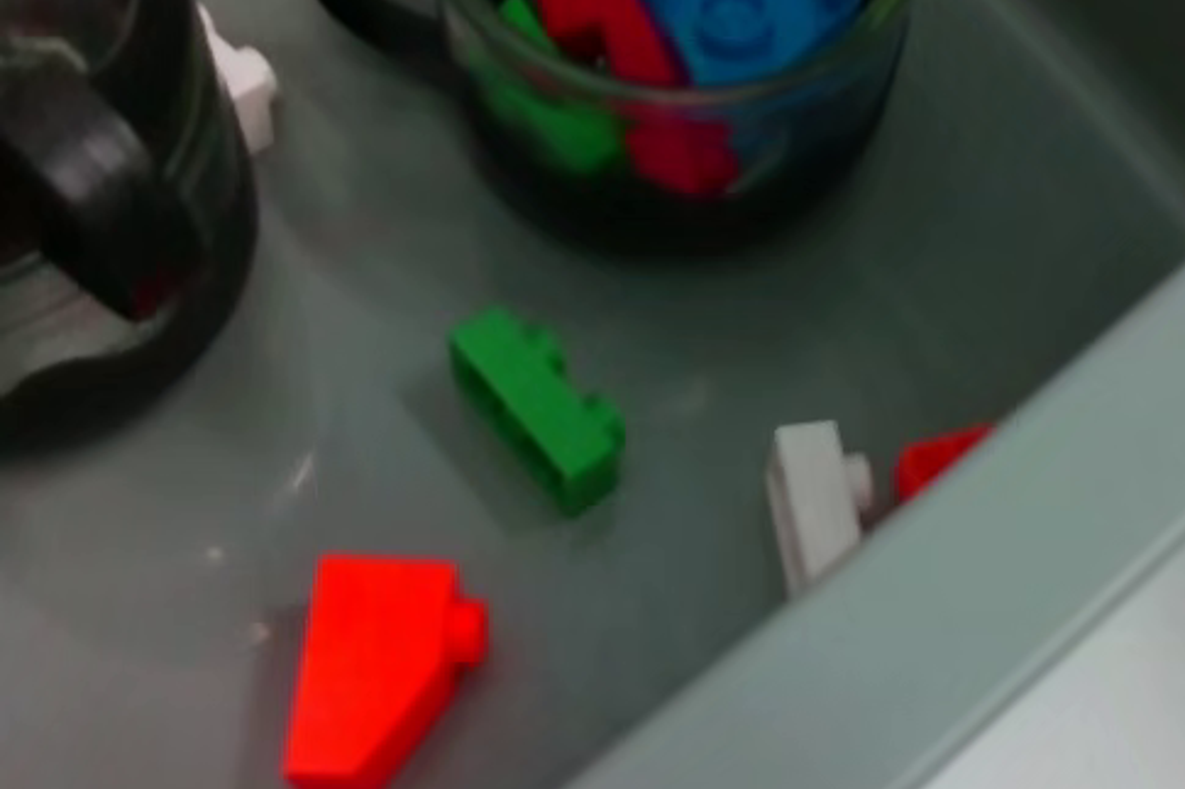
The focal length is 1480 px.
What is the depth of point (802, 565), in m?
0.21
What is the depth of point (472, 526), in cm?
22.0
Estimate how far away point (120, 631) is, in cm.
20.9
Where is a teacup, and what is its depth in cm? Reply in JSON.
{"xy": [668, 54], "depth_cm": 22.5}
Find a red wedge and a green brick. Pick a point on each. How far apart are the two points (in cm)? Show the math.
Red wedge: pixel (375, 672), depth ≈ 19.4 cm
Green brick: pixel (538, 404), depth ≈ 21.3 cm
Offset across the image ≈ 4.0 cm
Depth offset = 21.3 - 19.4 = 1.9 cm
Distance = √(offset across the image² + depth offset²) = √(4.0² + 1.9²) = 4.4 cm
